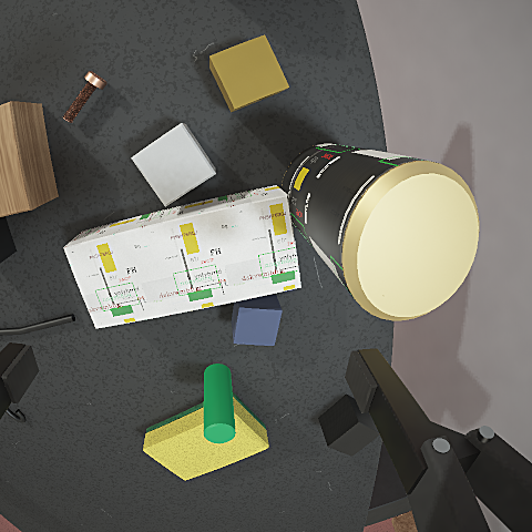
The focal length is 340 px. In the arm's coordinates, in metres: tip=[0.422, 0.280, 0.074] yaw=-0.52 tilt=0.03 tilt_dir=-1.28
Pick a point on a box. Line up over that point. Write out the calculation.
Box: pixel (186, 257)
Where the gripper would land: (196, 251)
Error right in the picture: about -0.006 m
Error up in the picture: about -0.005 m
Picture right, in the arm's axes = (cos(yaw), sin(yaw)) = (cos(-0.52), sin(-0.52)) = (0.868, -0.497)
Picture up, in the arm's axes = (-sin(yaw), cos(yaw)) = (0.497, 0.868)
Move = error right * picture right + error up * picture up = -0.006 * (0.868, -0.497) + (-0.005) * (0.497, 0.868) = (-0.008, -0.001) m
Target = tip + move = (0.422, 0.280) + (-0.008, -0.001) = (0.414, 0.279) m
Length of the move = sqrt((-0.008)^2 + (-0.001)^2) = 0.008 m
Lined up before moving (within 0.02 m)? 0.008 < 0.02, so yes
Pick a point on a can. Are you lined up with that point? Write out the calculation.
Can: pixel (385, 225)
Where the gripper would land: (196, 251)
Error right in the picture: about 0.068 m
Error up in the picture: about 0.040 m
Picture right, in the arm's axes = (cos(yaw), sin(yaw)) = (cos(-0.52), sin(-0.52)) = (0.868, -0.497)
Picture up, in the arm's axes = (-sin(yaw), cos(yaw)) = (0.497, 0.868)
Move = error right * picture right + error up * picture up = 0.068 * (0.868, -0.497) + 0.040 * (0.497, 0.868) = (0.079, 0.001) m
Target = tip + move = (0.422, 0.280) + (0.079, 0.001) = (0.501, 0.281) m
Length of the move = sqrt(0.079^2 + 0.001^2) = 0.079 m
Lined up (within 0.02 m)? 0.079 >= 0.02, so no
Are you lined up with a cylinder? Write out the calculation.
Cylinder: pixel (218, 405)
Where the gripper would land: (196, 251)
Error right in the picture: about 0.013 m
Error up in the picture: about -0.112 m
Picture right, in the arm's axes = (cos(yaw), sin(yaw)) = (cos(-0.52), sin(-0.52)) = (0.868, -0.497)
Picture up, in the arm's axes = (-sin(yaw), cos(yaw)) = (0.497, 0.868)
Move = error right * picture right + error up * picture up = 0.013 * (0.868, -0.497) + (-0.112) * (0.497, 0.868) = (-0.044, -0.104) m
Target = tip + move = (0.422, 0.280) + (-0.044, -0.104) = (0.378, 0.176) m
Length of the move = sqrt((-0.044)^2 + (-0.104)^2) = 0.113 m
Lined up (within 0.02 m)? 0.113 >= 0.02, so no
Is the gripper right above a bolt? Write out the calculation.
Bolt: pixel (84, 94)
Where the gripper would land: (196, 251)
Error right in the picture: about -0.073 m
Error up in the picture: about 0.097 m
Picture right, in the arm's axes = (cos(yaw), sin(yaw)) = (cos(-0.52), sin(-0.52)) = (0.868, -0.497)
Picture up, in the arm's axes = (-sin(yaw), cos(yaw)) = (0.497, 0.868)
Move = error right * picture right + error up * picture up = -0.073 * (0.868, -0.497) + 0.097 * (0.497, 0.868) = (-0.015, 0.120) m
Target = tip + move = (0.422, 0.280) + (-0.015, 0.120) = (0.407, 0.400) m
Length of the move = sqrt((-0.015)^2 + 0.120^2) = 0.121 m
Lined up (within 0.02 m)? 0.121 >= 0.02, so no
